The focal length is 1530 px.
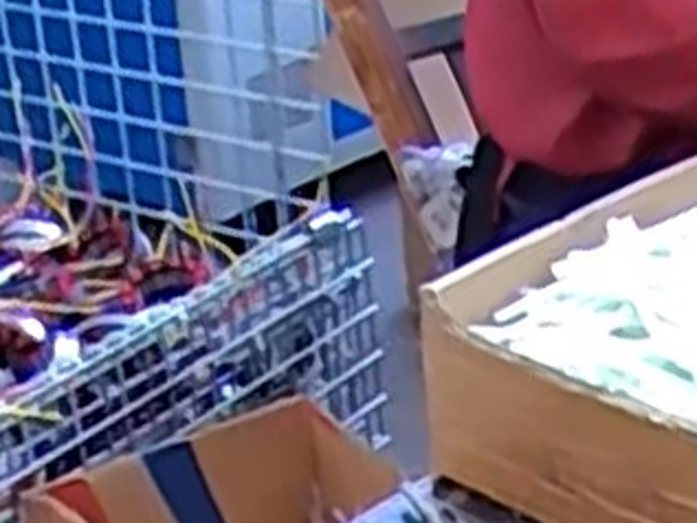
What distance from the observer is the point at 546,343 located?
65.8cm

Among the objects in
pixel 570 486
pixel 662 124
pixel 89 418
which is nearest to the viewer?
pixel 570 486

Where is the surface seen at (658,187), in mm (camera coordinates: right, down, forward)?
(152, -36, 740)

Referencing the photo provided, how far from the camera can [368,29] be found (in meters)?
1.291

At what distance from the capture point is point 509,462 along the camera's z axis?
25.26 inches

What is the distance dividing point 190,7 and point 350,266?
1.039ft

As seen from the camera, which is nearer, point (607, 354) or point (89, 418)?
point (607, 354)

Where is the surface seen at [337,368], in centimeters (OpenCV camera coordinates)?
(-0.8, 10.2, 147.9)

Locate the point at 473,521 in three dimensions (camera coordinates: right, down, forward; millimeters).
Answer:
(53, 109, 642)

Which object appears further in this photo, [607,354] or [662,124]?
[662,124]

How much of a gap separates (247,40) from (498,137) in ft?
1.351

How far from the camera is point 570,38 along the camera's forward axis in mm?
1030

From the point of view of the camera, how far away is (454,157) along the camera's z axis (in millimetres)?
1232

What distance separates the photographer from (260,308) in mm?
1400

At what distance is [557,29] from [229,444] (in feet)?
1.440

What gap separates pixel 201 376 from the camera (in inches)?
53.97

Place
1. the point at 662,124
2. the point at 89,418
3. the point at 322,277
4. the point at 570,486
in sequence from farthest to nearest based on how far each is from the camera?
the point at 322,277
the point at 89,418
the point at 662,124
the point at 570,486

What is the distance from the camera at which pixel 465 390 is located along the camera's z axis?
2.128 feet

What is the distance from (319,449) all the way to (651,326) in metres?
0.688

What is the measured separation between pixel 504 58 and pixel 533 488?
21.43 inches

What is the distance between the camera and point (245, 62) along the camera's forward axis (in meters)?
1.520

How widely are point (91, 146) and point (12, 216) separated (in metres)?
0.114

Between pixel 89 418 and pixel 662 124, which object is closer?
pixel 662 124
